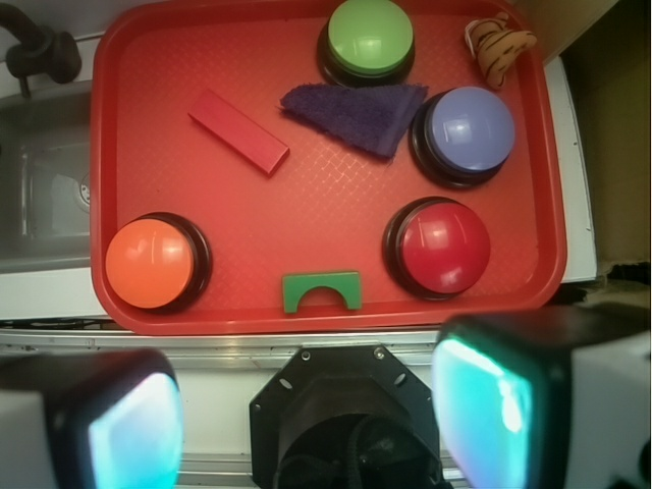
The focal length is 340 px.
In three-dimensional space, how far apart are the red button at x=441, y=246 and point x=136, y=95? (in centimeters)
My estimate is 30.4 centimeters.
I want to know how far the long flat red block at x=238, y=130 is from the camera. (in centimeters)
Somewhere near 28.9 centimeters.
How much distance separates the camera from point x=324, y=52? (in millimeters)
The camera is 286 millimeters from point x=324, y=52.
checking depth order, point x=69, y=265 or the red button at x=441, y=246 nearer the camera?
That's the red button at x=441, y=246.
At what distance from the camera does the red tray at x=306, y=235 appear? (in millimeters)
The red tray at x=306, y=235 sits about 295 millimeters away.
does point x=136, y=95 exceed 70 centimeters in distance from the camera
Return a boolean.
false
